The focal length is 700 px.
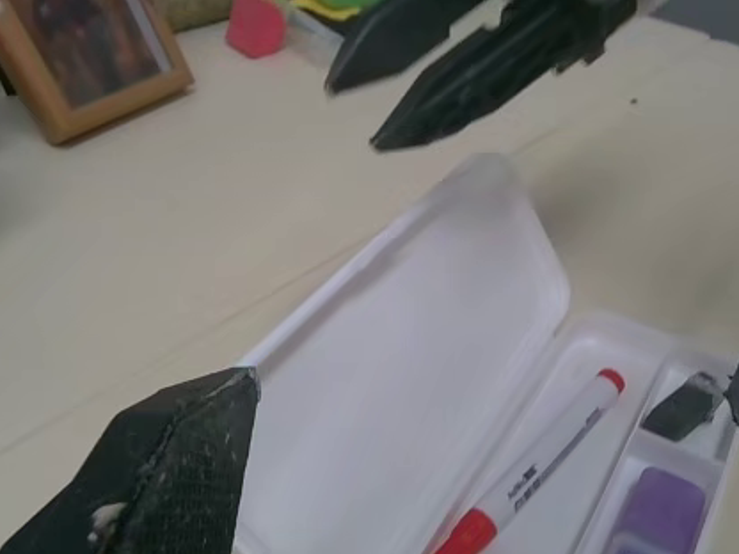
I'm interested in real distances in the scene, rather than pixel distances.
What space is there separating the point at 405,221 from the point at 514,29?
0.077 meters

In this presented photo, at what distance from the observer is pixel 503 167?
31.4 cm

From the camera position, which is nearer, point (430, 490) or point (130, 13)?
point (430, 490)

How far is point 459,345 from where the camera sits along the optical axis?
28.3 centimetres

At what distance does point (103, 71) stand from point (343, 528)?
478 millimetres

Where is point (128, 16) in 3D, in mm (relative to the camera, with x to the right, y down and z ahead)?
(-193, -210, 608)

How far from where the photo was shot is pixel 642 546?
0.235 m

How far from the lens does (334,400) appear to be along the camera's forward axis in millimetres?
237

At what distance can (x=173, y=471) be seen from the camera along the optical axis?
7.2 cm

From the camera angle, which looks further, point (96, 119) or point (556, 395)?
point (96, 119)

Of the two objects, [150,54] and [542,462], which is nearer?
[542,462]

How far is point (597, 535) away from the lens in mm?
256

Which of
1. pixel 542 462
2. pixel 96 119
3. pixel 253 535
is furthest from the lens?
pixel 96 119

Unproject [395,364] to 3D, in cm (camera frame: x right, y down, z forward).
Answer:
(1.0, 3.2, 25.8)

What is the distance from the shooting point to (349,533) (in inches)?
9.20

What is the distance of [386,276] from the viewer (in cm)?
25.9

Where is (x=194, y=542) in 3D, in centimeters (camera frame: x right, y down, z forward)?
(-1.9, 2.9, 7.6)

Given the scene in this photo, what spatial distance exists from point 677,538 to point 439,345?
112mm

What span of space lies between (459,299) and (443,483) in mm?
74

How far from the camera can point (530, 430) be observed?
29.2cm

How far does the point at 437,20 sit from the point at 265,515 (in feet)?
0.608

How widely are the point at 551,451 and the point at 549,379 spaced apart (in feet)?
0.143

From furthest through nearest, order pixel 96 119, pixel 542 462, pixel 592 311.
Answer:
pixel 96 119
pixel 592 311
pixel 542 462
